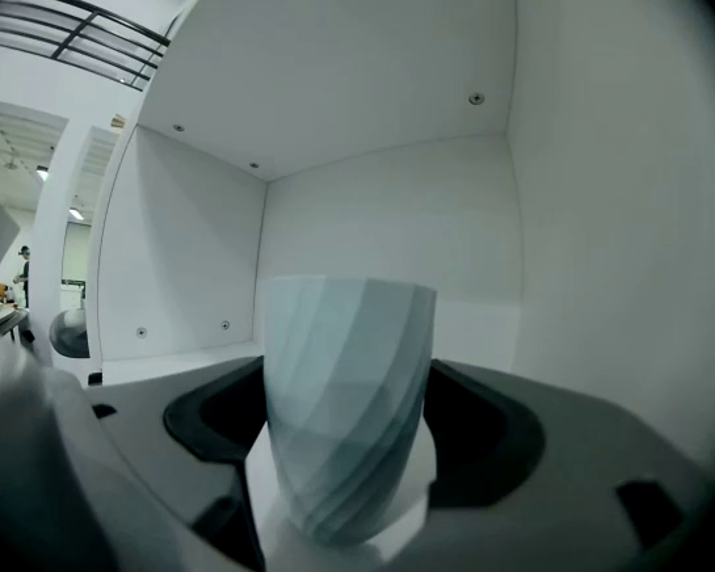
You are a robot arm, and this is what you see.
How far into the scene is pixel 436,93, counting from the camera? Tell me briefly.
Approximately 12.7 cm.
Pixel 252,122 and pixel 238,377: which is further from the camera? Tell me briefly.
Pixel 252,122.
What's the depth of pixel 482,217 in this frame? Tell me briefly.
Close to 18.1 cm.
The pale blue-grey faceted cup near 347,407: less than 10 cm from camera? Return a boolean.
true
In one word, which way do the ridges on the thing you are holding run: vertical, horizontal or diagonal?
Diagonal
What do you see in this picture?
A pale blue-grey cup is held between the gripper's jaws in front of a white, open shelf compartment, with part of a bright room visible on the left.
